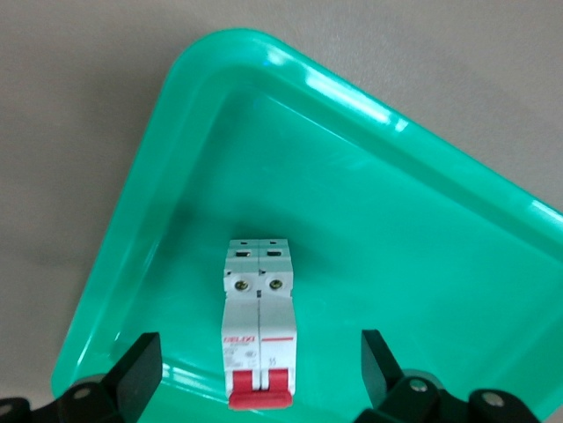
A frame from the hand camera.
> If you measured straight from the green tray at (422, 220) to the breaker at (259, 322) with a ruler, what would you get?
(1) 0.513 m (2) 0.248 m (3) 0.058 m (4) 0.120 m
4
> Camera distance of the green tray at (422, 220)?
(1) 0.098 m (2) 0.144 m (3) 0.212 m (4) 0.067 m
3
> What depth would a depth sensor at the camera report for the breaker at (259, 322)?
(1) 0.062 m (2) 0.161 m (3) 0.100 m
2
